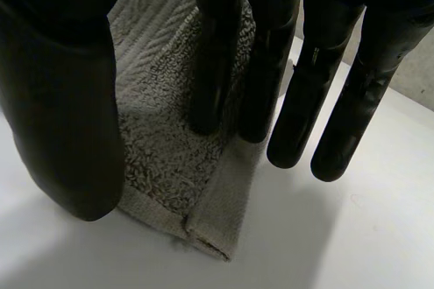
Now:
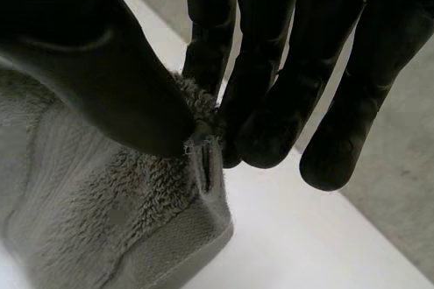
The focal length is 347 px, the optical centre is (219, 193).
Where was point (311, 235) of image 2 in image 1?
[399, 124]
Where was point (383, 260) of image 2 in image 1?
out of view
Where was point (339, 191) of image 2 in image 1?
[394, 90]
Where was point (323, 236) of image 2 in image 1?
[410, 125]
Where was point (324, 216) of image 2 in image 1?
[398, 109]
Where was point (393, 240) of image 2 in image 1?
out of view
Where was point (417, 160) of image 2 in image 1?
out of view
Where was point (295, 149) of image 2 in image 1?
hidden
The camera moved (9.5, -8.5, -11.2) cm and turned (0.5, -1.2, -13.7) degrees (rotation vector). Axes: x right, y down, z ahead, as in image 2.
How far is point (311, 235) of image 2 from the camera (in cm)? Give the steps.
Same point in image 1: (399, 124)
Lens distortion: small
With the camera's turn undone = (399, 124) rotated by (-0.5, 1.2, 13.7) degrees = (419, 172)
Parallax in x = 419 − 311 = 108 px
Pixels from centre = 419 − 219 = 200 px
Depth = (focal length × move right − pixels from centre × move ahead) ÷ parallax = (347 × 9.5 − 200 × (-11.2)) ÷ 108 = (3296.5 − (-2240)) ÷ 108 = 5536.5 ÷ 108 = 51.3 cm
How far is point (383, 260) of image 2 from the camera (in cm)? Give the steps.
Same point in image 1: out of view, so can't triangulate
Estimated depth ≈ 56.6 cm
